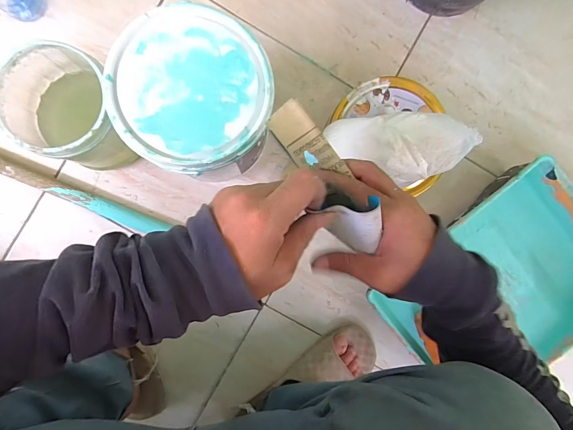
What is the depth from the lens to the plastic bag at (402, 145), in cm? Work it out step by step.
Opposite edges: (337, 155), (482, 136)
Physical size parallel to the image plane ~ 18.9 cm
Size in pixels = sqrt((482 - 337)**2 + (155 - 136)**2) = 146 px
Focal length ~ 320 px
Depth = focal length * physical size / size in pixels = 320 * 18.9 / 146 = 41.4 cm
